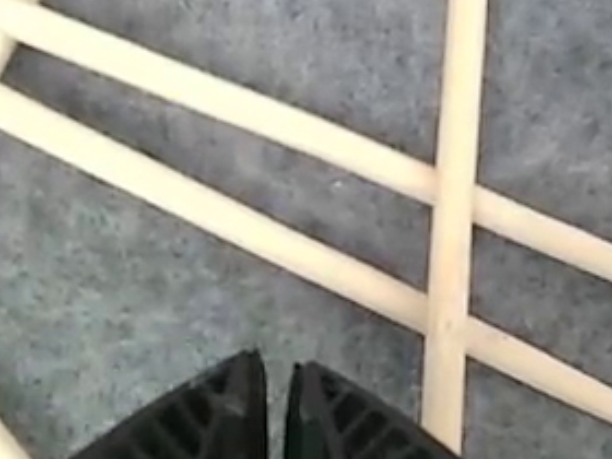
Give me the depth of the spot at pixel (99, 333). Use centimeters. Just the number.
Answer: 14.6
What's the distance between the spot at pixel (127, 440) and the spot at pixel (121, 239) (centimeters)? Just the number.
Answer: 4.4
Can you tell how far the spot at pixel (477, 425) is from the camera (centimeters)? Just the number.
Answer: 15.3
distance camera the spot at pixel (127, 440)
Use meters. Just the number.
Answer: 0.110
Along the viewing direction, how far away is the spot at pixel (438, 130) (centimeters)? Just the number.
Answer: 15.6
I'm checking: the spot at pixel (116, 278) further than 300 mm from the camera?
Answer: No
